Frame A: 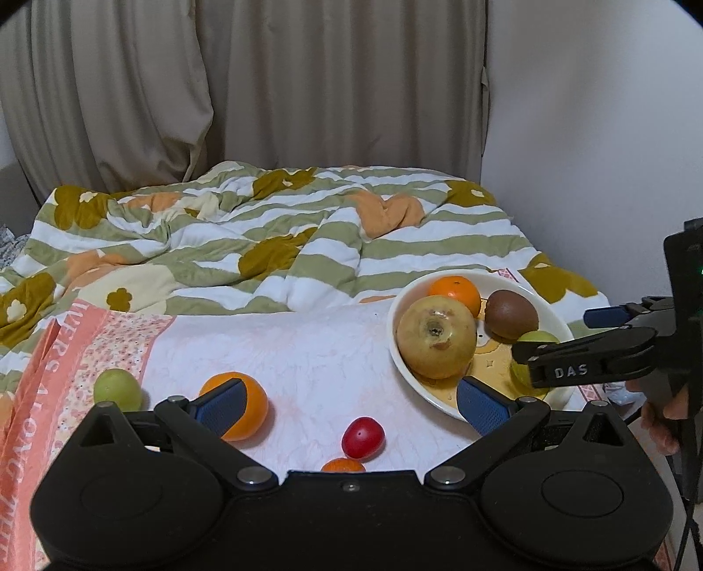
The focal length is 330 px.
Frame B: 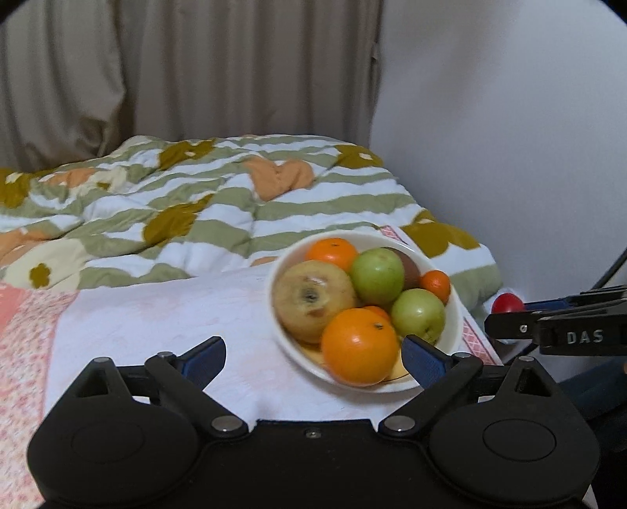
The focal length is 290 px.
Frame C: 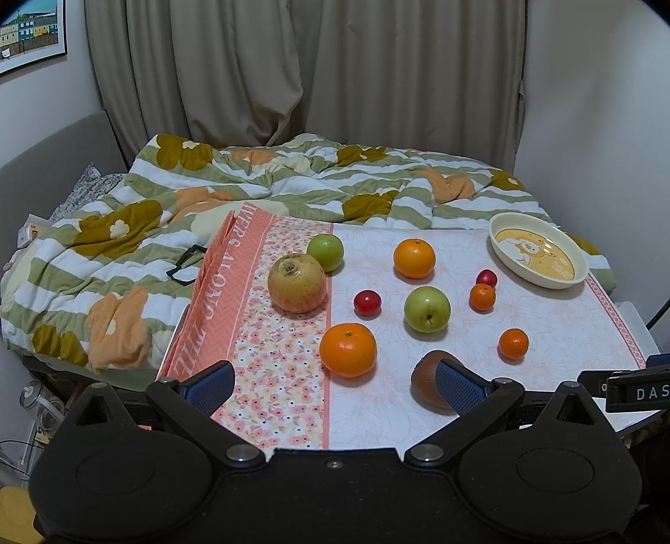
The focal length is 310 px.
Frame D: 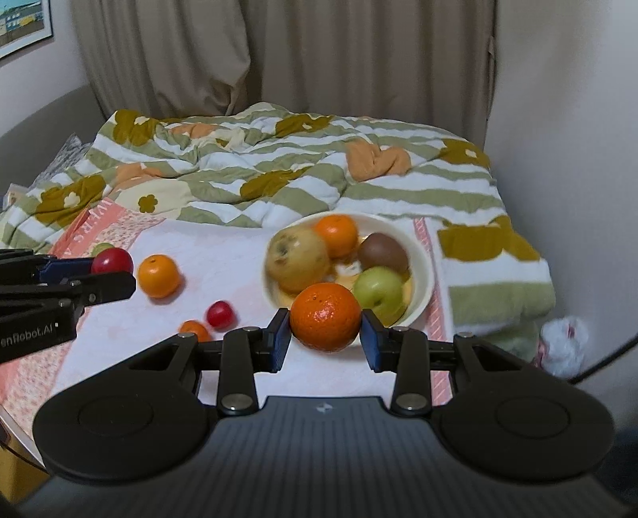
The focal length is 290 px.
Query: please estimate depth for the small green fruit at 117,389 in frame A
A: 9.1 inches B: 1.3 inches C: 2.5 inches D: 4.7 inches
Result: A
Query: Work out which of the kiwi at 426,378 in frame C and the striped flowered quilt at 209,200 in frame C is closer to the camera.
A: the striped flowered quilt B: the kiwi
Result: B
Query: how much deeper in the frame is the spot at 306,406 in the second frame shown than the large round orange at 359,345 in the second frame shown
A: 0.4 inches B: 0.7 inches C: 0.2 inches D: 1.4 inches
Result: D
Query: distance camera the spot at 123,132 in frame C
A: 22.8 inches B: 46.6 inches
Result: B
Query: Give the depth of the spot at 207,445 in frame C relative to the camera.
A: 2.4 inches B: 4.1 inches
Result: A
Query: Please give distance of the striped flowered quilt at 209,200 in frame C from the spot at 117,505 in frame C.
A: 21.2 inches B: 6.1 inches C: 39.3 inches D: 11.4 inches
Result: C
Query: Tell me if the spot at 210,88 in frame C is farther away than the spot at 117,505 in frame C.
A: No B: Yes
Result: B
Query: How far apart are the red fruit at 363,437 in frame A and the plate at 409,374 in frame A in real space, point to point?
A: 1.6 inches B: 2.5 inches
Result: B
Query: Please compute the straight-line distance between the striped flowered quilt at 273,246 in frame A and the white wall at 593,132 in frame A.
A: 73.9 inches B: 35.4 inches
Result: B
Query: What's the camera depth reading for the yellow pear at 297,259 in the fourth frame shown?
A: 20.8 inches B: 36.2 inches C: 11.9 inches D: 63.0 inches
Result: C
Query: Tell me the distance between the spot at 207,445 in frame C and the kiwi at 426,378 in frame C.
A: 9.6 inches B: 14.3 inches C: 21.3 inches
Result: A
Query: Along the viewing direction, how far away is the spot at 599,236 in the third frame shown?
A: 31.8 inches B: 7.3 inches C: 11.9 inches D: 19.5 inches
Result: A
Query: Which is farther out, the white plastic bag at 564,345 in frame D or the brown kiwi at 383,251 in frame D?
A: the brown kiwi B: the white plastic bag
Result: B
